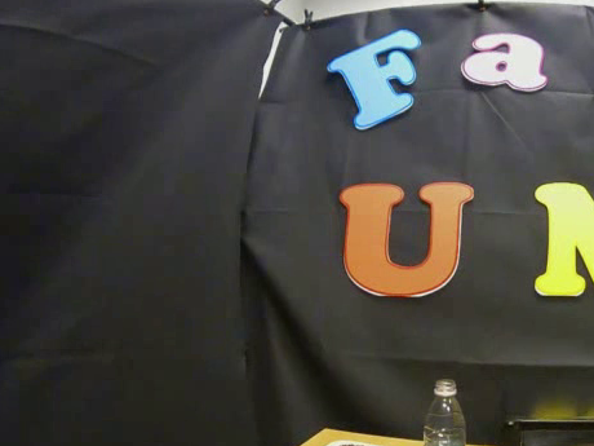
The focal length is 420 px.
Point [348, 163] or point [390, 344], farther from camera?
point [348, 163]
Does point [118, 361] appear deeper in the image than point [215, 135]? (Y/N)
N
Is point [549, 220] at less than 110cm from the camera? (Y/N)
Y
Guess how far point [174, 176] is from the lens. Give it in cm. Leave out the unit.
87.2
